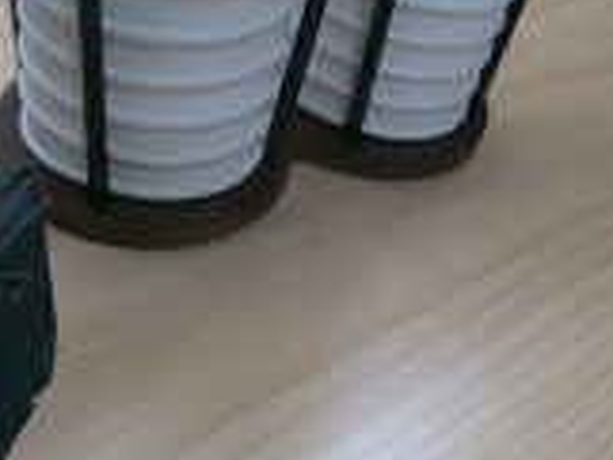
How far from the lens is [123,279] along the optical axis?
260mm

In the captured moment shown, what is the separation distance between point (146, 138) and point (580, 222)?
17.9cm

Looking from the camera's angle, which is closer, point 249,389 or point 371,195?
point 249,389

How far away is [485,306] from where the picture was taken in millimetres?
285

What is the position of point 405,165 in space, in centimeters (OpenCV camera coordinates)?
(3.8, -2.5, 32.0)

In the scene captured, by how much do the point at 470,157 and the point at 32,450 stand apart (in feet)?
0.699

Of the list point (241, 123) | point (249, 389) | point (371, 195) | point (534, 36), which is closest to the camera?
point (249, 389)

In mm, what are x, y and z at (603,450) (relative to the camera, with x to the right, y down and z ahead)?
(90, 67, 250)

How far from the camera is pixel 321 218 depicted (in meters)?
0.301

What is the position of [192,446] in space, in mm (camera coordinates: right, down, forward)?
(-30, 58, 222)

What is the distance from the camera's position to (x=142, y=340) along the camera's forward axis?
245 mm

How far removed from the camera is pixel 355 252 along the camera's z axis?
29.1 cm

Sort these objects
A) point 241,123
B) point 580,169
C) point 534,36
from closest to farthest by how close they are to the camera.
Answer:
point 241,123 < point 580,169 < point 534,36

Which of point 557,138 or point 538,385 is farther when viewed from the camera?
point 557,138

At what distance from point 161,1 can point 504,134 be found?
193 mm

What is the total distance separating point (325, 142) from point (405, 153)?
0.031m

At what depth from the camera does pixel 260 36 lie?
248 millimetres

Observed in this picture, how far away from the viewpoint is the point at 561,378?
0.268 meters

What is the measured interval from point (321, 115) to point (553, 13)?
21.9 cm

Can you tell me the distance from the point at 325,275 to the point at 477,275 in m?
0.057

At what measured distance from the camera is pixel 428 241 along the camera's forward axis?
11.93 inches

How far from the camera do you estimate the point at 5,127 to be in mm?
285

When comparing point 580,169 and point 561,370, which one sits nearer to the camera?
point 561,370
